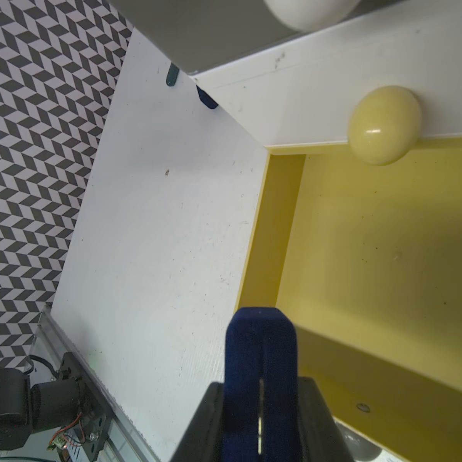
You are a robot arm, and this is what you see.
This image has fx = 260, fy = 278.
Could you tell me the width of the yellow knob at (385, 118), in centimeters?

approx. 2.7 cm

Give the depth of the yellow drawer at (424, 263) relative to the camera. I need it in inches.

approx. 7.0 in

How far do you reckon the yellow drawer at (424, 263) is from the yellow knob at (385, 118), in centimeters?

approx. 11.8 cm

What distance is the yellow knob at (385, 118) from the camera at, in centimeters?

approx. 10.2 cm

